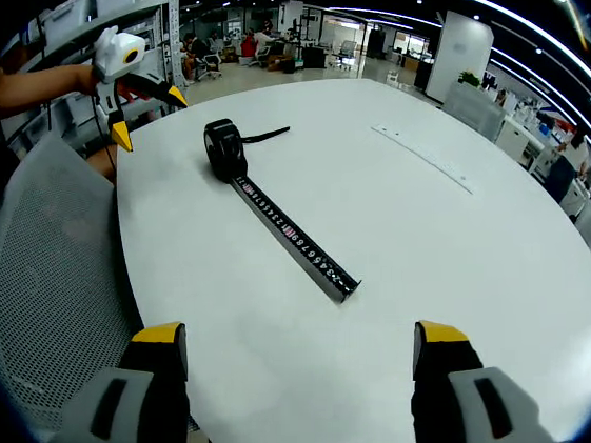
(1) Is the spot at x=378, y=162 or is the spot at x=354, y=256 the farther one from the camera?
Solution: The spot at x=378, y=162
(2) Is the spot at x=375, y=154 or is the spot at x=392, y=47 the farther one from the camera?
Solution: The spot at x=392, y=47
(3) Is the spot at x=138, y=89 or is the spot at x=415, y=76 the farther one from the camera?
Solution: The spot at x=415, y=76
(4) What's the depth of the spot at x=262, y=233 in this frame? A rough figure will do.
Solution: 27cm
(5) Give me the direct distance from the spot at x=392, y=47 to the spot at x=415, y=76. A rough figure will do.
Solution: 126cm
